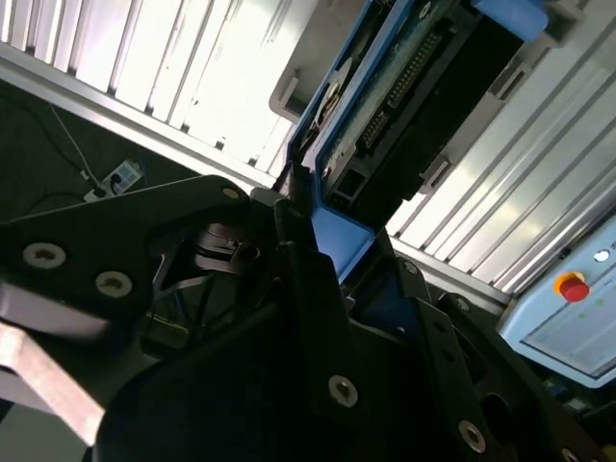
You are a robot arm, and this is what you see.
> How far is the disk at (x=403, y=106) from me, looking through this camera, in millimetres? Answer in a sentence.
The distance from the camera to the disk at (x=403, y=106) is 103 mm.
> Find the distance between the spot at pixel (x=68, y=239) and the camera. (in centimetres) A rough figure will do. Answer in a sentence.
Measured from the camera, the spot at pixel (x=68, y=239) is 7 cm away.
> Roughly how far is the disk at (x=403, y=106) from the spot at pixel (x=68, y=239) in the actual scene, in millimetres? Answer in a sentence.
The real-world distance between the disk at (x=403, y=106) and the spot at pixel (x=68, y=239) is approximately 85 mm.
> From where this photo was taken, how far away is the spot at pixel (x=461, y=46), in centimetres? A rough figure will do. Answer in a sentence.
The spot at pixel (x=461, y=46) sits 9 cm from the camera.
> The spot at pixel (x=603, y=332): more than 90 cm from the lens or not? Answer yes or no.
No
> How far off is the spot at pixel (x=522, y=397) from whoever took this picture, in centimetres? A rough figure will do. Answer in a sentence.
The spot at pixel (x=522, y=397) sits 9 cm from the camera.
